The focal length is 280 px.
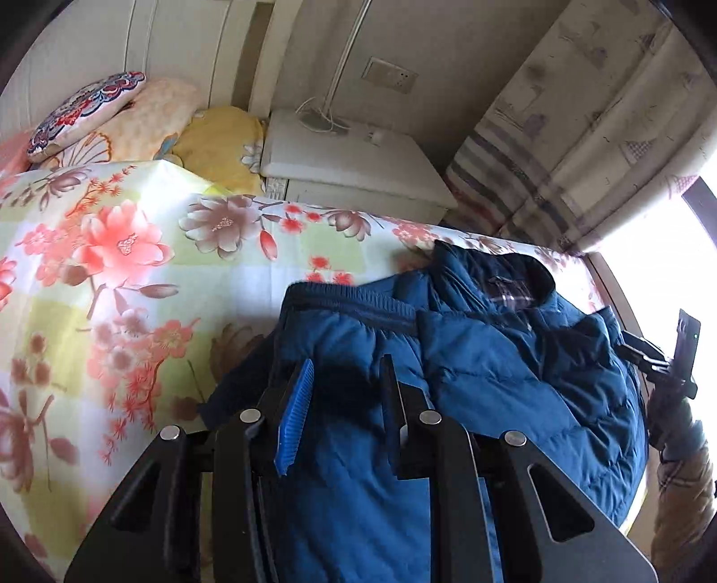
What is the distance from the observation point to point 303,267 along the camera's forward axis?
0.743ft

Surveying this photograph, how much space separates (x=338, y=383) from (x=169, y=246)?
18.0 centimetres

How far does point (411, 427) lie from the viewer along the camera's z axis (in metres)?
0.08

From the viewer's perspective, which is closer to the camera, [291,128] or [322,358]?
[322,358]

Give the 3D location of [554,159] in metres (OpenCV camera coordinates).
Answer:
(0.551, -0.388, 0.569)

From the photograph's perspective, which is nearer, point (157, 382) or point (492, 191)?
point (157, 382)

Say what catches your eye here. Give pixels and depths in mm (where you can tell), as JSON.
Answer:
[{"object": "blue puffer jacket", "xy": [493, 381]}, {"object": "floral bedspread", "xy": [112, 269]}, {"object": "white nightstand", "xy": [350, 166], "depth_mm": 631}]

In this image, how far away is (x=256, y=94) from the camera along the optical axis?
0.63 m

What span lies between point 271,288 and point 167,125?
1.914 ft

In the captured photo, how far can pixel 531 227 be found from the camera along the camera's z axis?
2.124 ft

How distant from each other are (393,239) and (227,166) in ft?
1.49

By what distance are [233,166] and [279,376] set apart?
0.56 metres

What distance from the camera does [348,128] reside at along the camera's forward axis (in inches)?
29.78

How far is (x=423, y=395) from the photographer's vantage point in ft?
0.30

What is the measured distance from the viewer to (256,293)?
19.9cm

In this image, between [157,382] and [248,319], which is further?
[248,319]

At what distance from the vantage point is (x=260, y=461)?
0.06 meters

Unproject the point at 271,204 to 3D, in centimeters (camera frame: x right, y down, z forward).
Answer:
(-8.8, -9.2, 25.5)
